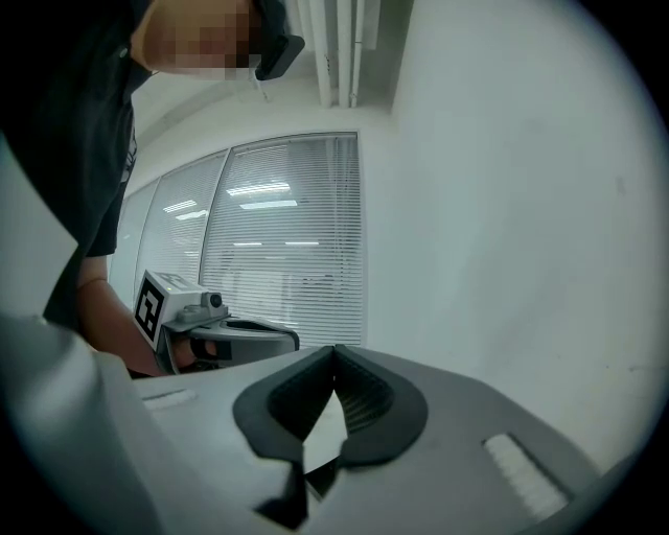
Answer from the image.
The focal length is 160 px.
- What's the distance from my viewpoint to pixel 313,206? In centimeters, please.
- 90.5 cm
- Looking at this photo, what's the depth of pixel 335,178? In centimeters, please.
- 91.8 cm
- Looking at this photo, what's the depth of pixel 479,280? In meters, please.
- 0.351 m
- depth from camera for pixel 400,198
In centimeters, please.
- 86.3 cm
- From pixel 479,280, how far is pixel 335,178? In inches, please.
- 35.9 in
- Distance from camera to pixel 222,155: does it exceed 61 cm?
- Yes
